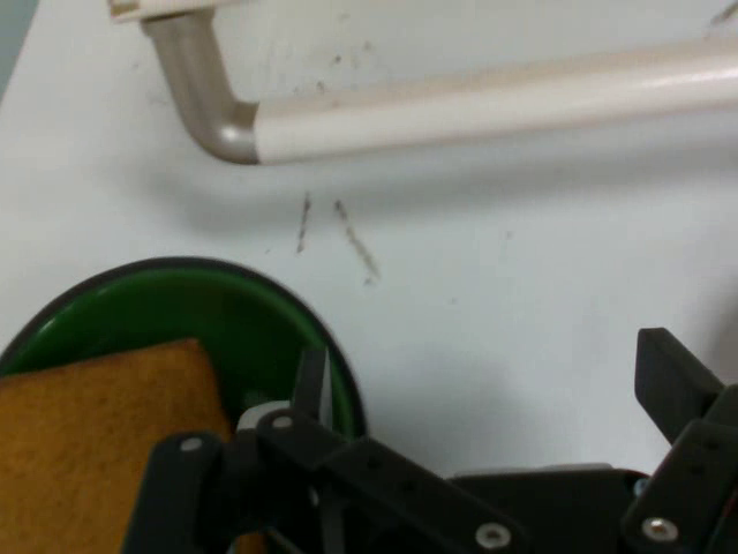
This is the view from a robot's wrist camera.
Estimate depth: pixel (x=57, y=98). 0.340 m, roughly.
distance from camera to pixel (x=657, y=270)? It's about 0.281 m away.
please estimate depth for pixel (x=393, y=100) Roughly 0.212 m from the viewpoint.
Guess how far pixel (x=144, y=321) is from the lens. Approximately 0.263 m.
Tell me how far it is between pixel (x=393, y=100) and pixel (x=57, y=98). My estimate is 0.206 m.
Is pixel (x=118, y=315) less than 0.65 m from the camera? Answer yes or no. Yes.
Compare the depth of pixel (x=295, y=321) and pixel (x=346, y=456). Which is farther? Pixel (x=295, y=321) lies farther out.
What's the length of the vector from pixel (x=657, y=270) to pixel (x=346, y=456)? About 0.205 m.
